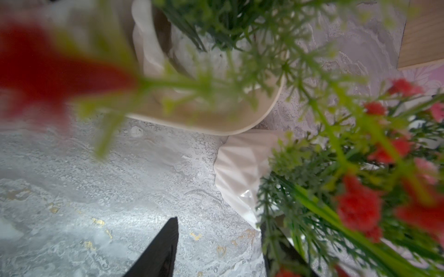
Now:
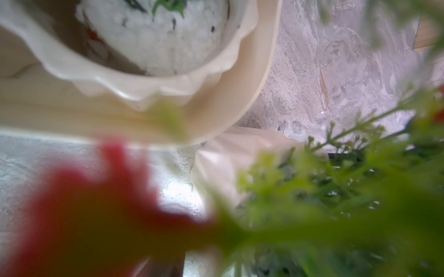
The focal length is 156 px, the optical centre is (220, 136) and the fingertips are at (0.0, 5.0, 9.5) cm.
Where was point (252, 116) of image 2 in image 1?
[262, 122]
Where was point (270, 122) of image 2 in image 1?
[276, 127]
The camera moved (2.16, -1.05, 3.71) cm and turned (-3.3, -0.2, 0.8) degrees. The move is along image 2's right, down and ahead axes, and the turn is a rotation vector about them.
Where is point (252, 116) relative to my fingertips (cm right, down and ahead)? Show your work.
In image 1: (262, 122)
Lens distortion: small
Without the rotation = (262, 122) rotated by (3.3, 0.2, -0.8) degrees = (263, 112)
Disparity in x = 263 − 252 = 11 px
Pixels from centre = 263 − 220 = 43 px
Depth = (focal length × move right − pixels from centre × move ahead) ÷ disparity = (156 × 2.16 − 43 × 3.71) ÷ 11 = (336.96 − 159.53) ÷ 11 = 177.43 ÷ 11 = 16.1 cm
Right of the camera ≈ 3.3 cm
Down from the camera ≈ -1.9 cm
From the fingertips = (right, down, depth) − fingertips = (3.3, -1.9, 16.1) − (0.0, 5.0, 9.5) = (3.3, -6.9, 6.6) cm
If I closed now, would that point be between the fingertips? no
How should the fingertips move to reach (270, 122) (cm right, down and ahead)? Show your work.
In image 1: (276, 127)
Lens distortion: small
Without the rotation = (276, 127) rotated by (3.3, 0.2, -0.8) degrees = (277, 117)
Disparity in x = 277 − 270 = 7 px, too small to triangulate
Depth ≈ 17.8 cm
Right of the camera ≈ 5.8 cm
Down from the camera ≈ -1.4 cm
From the fingertips = (right, down, depth) − fingertips = (5.8, -1.4, 17.8) − (0.0, 5.0, 9.5) = (5.8, -6.4, 8.3) cm
If I closed now, would that point be between the fingertips? no
